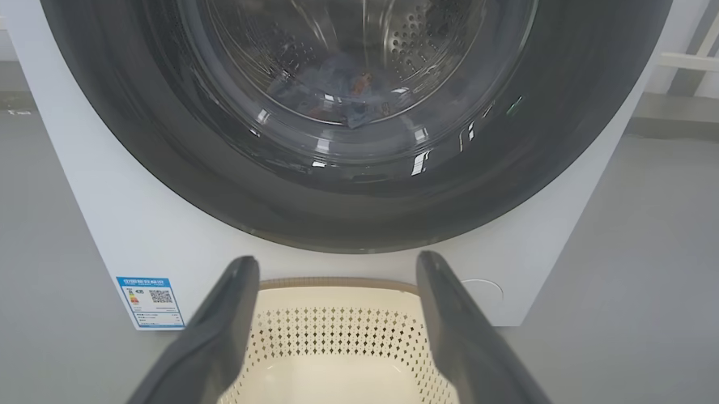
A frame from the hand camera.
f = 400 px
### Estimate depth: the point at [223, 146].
35.0 centimeters.

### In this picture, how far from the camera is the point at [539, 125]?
34.1 centimeters.

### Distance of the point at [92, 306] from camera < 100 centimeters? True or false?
True.

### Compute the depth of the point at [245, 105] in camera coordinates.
36.5 centimeters.

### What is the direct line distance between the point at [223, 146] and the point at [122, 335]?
36.4 centimeters.

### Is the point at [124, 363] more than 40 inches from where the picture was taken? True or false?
False.

